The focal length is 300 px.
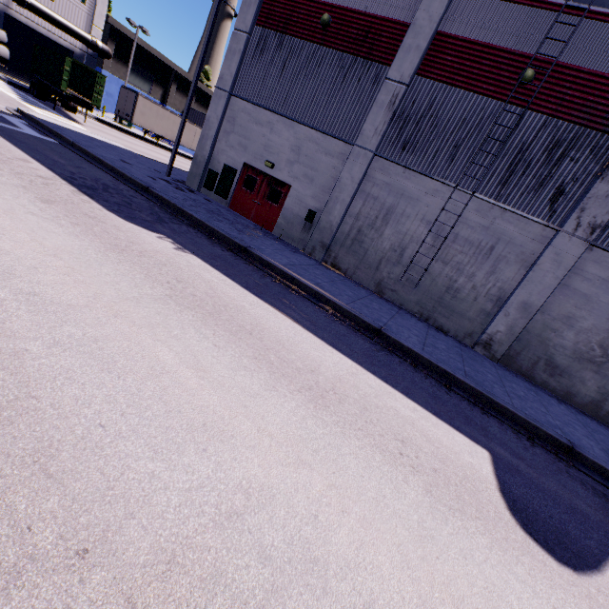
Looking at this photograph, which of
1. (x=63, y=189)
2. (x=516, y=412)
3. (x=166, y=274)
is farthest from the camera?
(x=63, y=189)

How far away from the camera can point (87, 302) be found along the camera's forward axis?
4.27 meters

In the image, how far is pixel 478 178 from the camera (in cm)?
1105

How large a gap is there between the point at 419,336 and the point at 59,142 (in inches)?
641

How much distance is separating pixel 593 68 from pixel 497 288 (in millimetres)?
7206

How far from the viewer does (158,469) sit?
2656 mm

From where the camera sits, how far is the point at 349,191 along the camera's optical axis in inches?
505

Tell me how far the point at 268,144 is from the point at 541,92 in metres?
10.4

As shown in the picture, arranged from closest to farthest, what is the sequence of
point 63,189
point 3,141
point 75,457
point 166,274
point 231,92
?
point 75,457
point 166,274
point 63,189
point 3,141
point 231,92

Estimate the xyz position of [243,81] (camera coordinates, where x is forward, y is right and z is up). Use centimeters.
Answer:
(1451, -292, 1063)

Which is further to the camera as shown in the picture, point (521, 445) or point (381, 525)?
point (521, 445)

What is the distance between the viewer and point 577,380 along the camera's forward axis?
10547 millimetres

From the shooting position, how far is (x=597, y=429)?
30.4ft

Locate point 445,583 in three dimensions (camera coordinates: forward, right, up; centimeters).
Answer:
(290, 135, -266)

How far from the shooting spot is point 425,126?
11547mm

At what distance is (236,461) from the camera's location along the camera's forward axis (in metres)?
3.08

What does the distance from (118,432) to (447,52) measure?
14.8m

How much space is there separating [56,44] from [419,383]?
41855mm

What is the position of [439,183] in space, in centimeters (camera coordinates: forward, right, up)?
(1159, 512, 462)

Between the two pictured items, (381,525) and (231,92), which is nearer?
(381,525)

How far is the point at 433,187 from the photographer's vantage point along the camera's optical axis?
11688mm

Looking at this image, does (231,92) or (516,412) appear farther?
(231,92)

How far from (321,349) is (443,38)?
40.8ft
